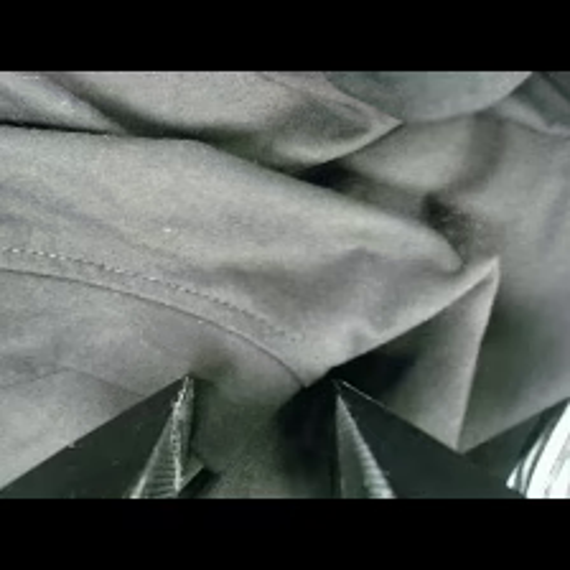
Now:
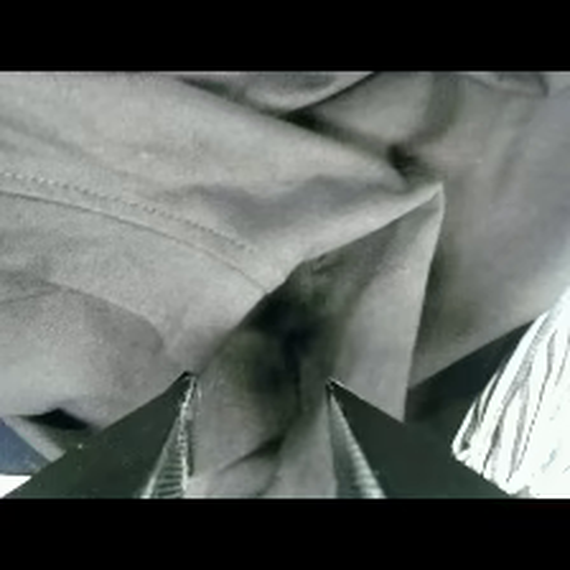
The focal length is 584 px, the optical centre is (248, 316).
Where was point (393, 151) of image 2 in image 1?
[428, 204]
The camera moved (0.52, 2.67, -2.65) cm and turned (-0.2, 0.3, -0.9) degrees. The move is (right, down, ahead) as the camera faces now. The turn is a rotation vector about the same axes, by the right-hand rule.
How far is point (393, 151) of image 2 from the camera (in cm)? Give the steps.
Same point in image 1: (428, 204)
Lens distortion: small
Without the rotation = (428, 204) rotated by (0.2, -0.3, 0.9) degrees = (427, 205)
Shift in y = 205 - 151 = 54 px
Pixels from centre = 205 - 316 = -111 px
Depth = (focal length × move down - pixels from centre × move ahead) / shift = (584 × 2.67 - (-111) × (-2.65)) / 54 = (1559.28 - 294.15) / 54 = 1265.13 / 54 = 23.4 cm
